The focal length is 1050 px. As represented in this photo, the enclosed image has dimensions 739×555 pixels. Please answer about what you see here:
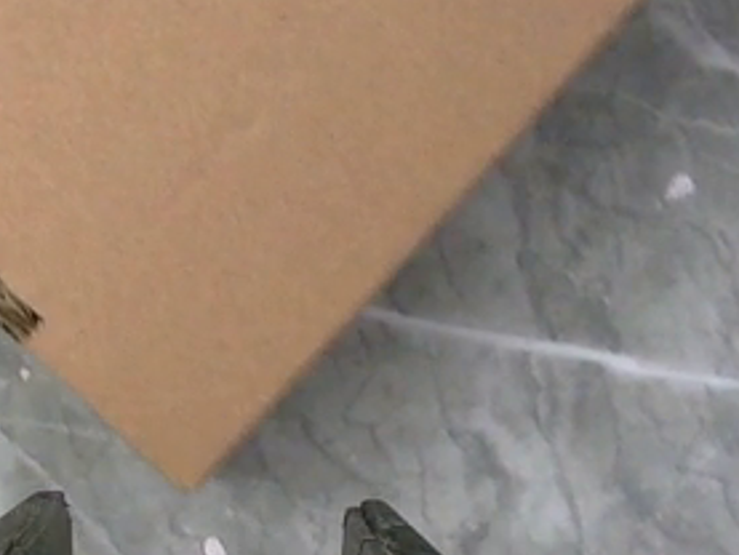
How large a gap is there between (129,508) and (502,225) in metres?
0.086

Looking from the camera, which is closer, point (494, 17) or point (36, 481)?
point (494, 17)

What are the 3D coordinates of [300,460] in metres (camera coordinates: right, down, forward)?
(-0.013, 0.034, 0.191)

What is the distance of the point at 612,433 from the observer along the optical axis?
0.197 m

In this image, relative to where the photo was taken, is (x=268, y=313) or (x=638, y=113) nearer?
(x=268, y=313)

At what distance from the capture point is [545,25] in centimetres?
14.8

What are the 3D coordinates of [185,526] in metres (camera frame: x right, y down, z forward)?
(-0.034, 0.046, 0.187)

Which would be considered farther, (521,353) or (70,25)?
(521,353)

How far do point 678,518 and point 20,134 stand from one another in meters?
0.134

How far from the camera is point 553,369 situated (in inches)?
7.74

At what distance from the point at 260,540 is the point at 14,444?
4.9 centimetres

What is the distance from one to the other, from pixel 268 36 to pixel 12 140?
37 mm

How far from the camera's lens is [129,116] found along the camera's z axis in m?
0.141

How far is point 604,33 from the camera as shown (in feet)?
0.488

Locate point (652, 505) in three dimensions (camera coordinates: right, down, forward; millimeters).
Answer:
(51, 42, 196)

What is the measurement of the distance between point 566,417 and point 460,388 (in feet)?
0.067

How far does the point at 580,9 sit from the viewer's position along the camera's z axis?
0.148 meters

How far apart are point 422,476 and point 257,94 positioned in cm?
8.2

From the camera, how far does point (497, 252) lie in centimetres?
19.8

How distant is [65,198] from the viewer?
0.457 feet

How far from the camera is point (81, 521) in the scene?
186mm
